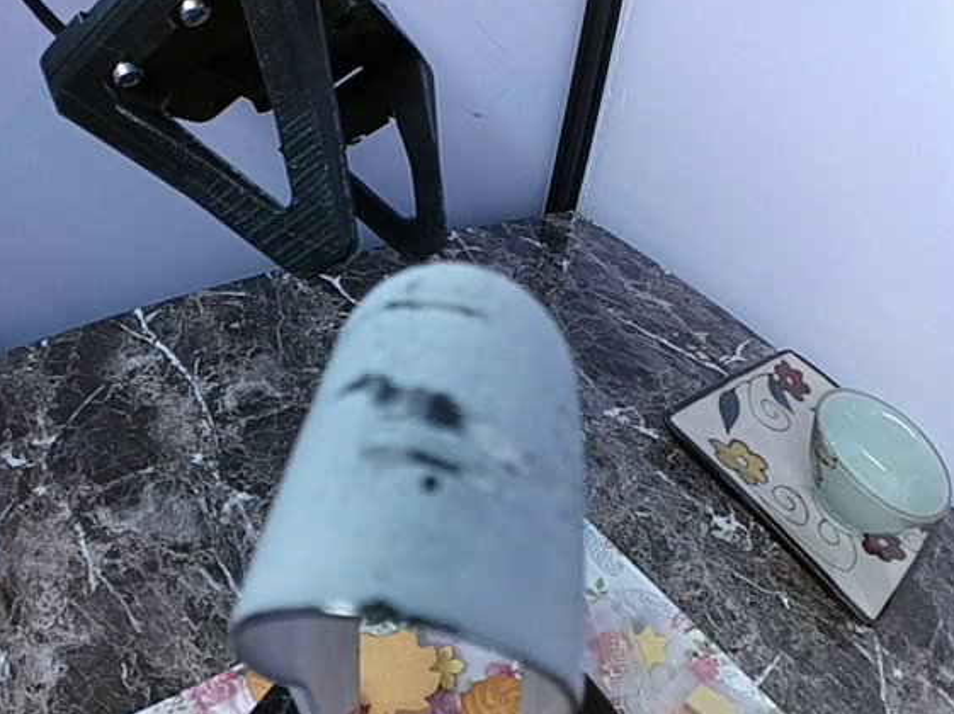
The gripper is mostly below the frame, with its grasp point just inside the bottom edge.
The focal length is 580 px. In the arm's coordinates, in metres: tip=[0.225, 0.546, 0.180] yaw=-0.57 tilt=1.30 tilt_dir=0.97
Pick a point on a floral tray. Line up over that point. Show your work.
Floral tray: at (653, 663)
Going straight down, the gripper lands: below the image
Error right in the image ≈ 0.130 m
Error up in the image ≈ 0.073 m
Image right, in the arm's axes = (cos(yaw), sin(yaw)) = (cos(-0.57), sin(-0.57)) = (0.842, -0.540)
Image up, in the arm's axes = (-sin(yaw), cos(yaw)) = (0.540, 0.842)
Move = error right * image right + error up * image up = 0.130 * (0.842, -0.540) + 0.073 * (0.540, 0.842) = (0.149, -0.009) m
New position = tip + move = (0.225, 0.546) + (0.149, -0.009) = (0.374, 0.537) m
Length of the move = sqrt(0.149^2 + (-0.009)^2) = 0.149 m
Lined up to begin with (within 0.02 m)? 0.149 >= 0.02, so no
